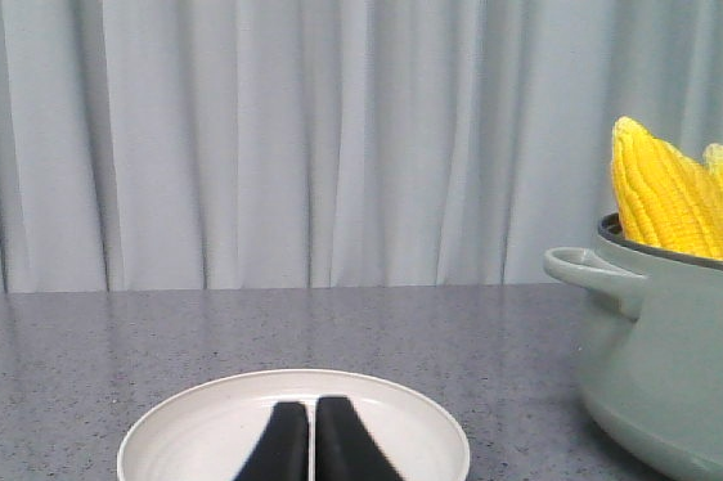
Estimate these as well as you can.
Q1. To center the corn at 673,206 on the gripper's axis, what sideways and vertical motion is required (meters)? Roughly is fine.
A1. right by 0.22 m / down by 0.03 m

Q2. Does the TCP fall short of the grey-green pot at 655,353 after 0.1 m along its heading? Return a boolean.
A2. true

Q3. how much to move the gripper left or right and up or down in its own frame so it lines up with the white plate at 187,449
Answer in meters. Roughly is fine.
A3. left by 0.07 m / down by 0.17 m

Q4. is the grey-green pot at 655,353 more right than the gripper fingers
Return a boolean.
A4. true

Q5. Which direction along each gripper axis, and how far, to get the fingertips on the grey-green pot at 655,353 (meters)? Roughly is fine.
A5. right by 0.18 m / down by 0.09 m / forward by 0.19 m

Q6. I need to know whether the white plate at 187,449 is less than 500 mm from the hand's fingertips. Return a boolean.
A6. true

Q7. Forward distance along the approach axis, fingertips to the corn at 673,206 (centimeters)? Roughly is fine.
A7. 27 cm

